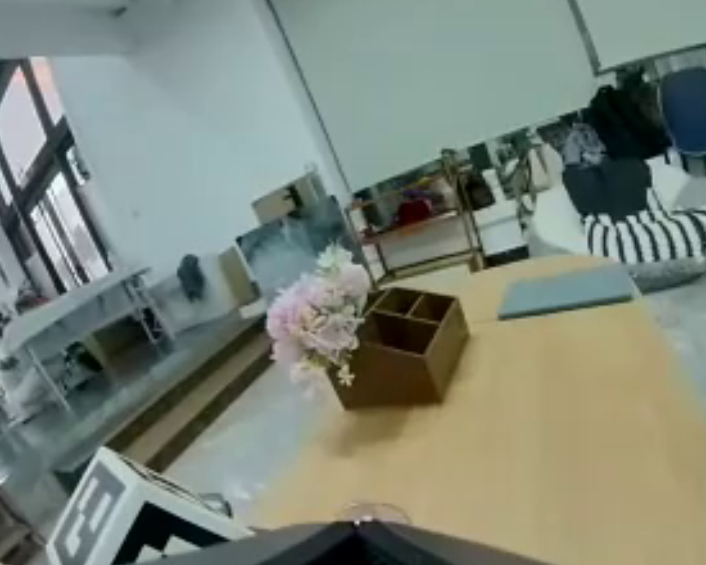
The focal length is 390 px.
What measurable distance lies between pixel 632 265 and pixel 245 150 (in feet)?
7.915

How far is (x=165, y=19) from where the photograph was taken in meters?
2.479

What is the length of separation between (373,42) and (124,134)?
2.202 metres

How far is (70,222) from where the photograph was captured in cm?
420.4

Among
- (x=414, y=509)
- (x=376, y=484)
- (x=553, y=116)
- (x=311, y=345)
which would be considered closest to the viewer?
(x=414, y=509)

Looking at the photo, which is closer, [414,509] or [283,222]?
[414,509]

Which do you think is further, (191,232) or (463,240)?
(191,232)

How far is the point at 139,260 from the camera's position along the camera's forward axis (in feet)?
11.349

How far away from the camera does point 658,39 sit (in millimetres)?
1615

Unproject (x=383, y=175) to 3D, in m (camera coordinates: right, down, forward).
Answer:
(0.200, -0.701, 2.534)

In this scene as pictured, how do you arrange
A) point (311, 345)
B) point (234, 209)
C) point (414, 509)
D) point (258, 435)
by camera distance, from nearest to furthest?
point (414, 509), point (311, 345), point (258, 435), point (234, 209)

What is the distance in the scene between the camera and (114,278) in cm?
271.1

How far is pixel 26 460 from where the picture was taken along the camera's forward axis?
1.671 m

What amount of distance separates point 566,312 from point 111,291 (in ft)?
10.770

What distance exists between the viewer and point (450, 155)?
1941 millimetres

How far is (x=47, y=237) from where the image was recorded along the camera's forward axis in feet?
14.817

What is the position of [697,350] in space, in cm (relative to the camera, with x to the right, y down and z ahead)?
(96.8, 16.3, 86.8)

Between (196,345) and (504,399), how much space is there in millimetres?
2531

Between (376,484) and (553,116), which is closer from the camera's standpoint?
(376,484)

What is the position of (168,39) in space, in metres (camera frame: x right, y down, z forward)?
(-1.343, -1.818, 2.536)

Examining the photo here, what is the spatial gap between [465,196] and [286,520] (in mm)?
2045

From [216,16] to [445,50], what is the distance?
60.13 inches

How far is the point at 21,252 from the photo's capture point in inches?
195.14
